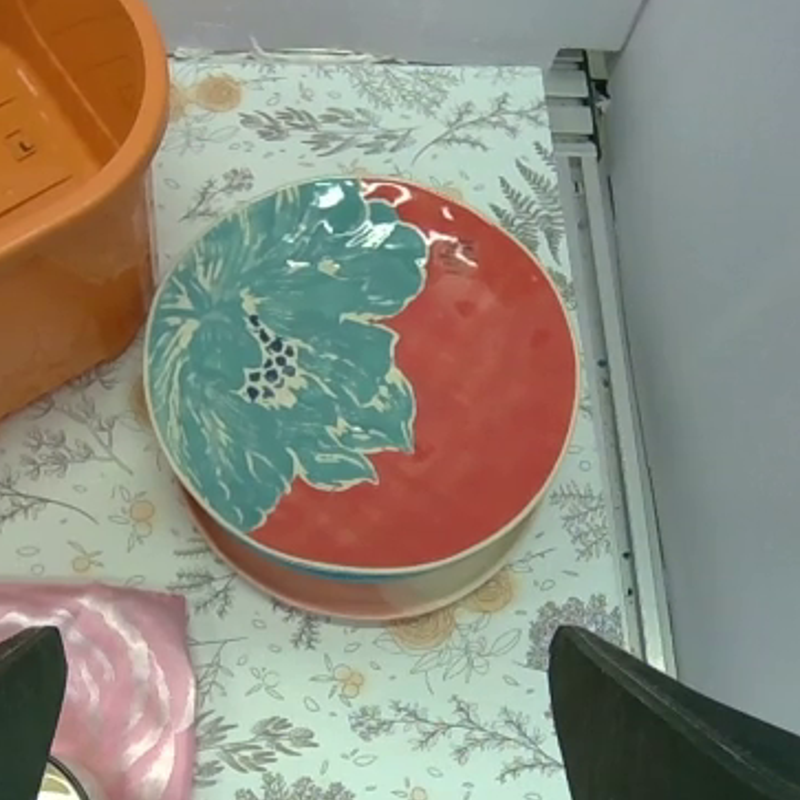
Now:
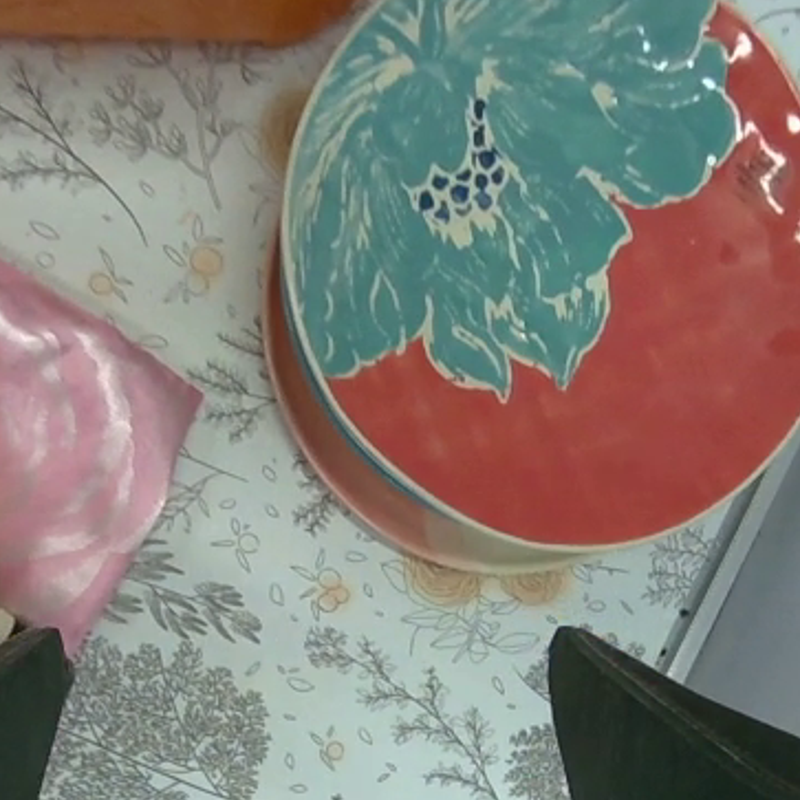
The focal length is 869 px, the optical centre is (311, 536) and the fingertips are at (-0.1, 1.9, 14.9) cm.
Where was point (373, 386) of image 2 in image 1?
[282, 522]
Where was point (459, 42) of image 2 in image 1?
[218, 292]
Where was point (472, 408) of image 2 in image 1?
[358, 499]
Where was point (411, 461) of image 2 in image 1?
[333, 554]
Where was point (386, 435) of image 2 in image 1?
[307, 546]
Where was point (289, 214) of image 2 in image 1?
[168, 451]
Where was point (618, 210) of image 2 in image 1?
[380, 326]
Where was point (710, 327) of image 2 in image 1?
[485, 358]
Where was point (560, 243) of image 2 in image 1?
[354, 366]
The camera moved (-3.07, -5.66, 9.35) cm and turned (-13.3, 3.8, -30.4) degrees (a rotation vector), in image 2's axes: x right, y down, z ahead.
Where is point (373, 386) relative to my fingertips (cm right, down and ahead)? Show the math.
Same point in image 1: (282, 522)
Lens distortion: small
With the camera's turn undone = (282, 522) rotated by (13.3, -3.8, 30.4) degrees = (290, 296)
Shift in y = 296 − 386 = -90 px
Pixels from centre = 296 − 536 = -240 px
Depth = (focal length × move down − pixels from centre × move ahead) / shift = (869 × (-5.66) − (-240) × 9.35) / (-90) = (-4918.54 − (-2244)) / (-90) = -2674.54 / (-90) = 29.7 cm
Right of the camera = (x − centre x) × depth / focal length = (373 − 311) × 29.7 / 869 = 2.1 cm
Down from the camera = (y − centre y) × depth / focal length = (386 − 536) × 29.7 / 869 = -5.1 cm
Offset = (right, down, depth) − fingertips = (2.1, -5.1, 29.7) − (-0.1, 1.9, 14.9) = (2.2, -7.0, 14.8) cm
Between the fingers? no
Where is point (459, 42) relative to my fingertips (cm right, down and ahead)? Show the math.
Same point in image 1: (218, 292)
Lens distortion: small
With the camera's turn undone = (218, 292) rotated by (13.3, -3.8, 30.4) degrees = (357, 31)
Shift in x = 357 − 459 = -102 px
Pixels from centre = 357 − 311 = 46 px
Depth = (focal length × move right − pixels from centre × move ahead) / shift = (869 × (-3.07) − 46 × 9.35) / (-102) = (-2667.83 − 430.1) / (-102) = -3097.93 / (-102) = 30.4 cm
Right of the camera ≈ 5.2 cm
Down from the camera ≈ -17.5 cm
Offset = (right, down, depth) − fingertips = (5.2, -17.5, 30.4) − (-0.1, 1.9, 14.9) = (5.3, -19.4, 15.5) cm
Between the fingers? no
